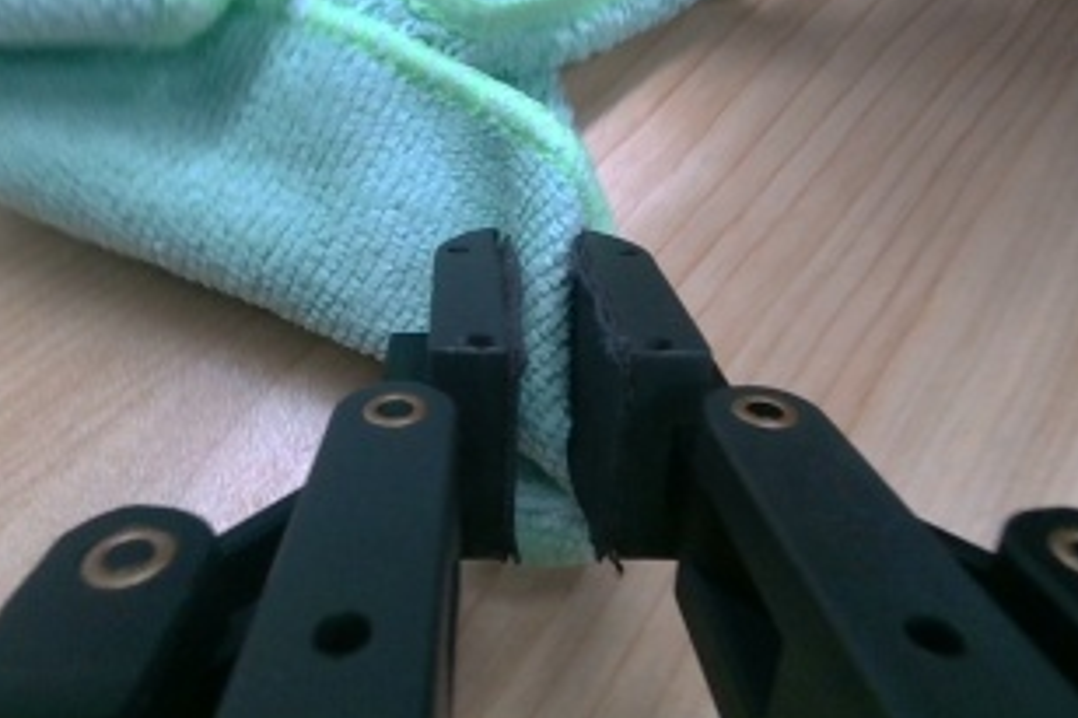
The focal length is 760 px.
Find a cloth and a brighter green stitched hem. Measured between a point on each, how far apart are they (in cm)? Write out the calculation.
Cloth: at (232, 71), depth: about 10.9 cm
Brighter green stitched hem: at (484, 96), depth: about 11.0 cm
Offset across the image: about 3.6 cm
Depth offset = 11.0 - 10.9 = 0.1 cm
Distance = sqrt(offset across the image^2 + depth offset^2) = sqrt(3.6^2 + 0.1^2) = 3.6 cm
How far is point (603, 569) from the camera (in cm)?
10.7
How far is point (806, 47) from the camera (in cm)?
17.1
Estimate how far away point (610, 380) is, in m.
0.081
